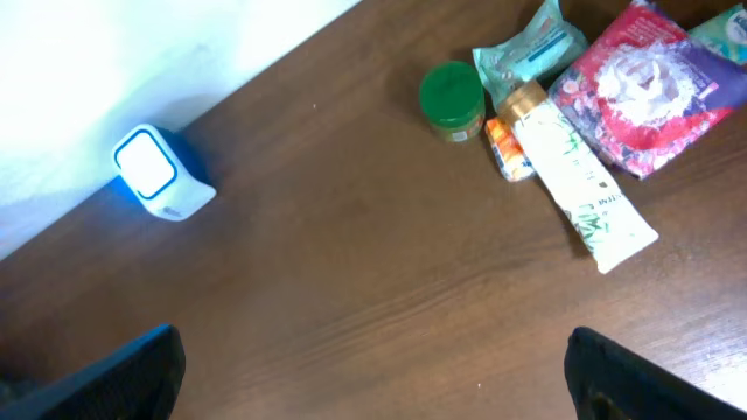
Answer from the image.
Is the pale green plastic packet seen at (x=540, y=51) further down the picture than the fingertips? No
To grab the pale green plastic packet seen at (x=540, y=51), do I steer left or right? Right
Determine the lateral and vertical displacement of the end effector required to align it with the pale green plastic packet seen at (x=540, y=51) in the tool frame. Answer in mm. 186 millimetres to the right, then 56 millimetres up
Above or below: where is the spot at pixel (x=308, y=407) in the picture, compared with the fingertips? Below
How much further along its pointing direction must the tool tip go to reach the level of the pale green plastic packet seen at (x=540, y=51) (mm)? Roughly 380 millimetres
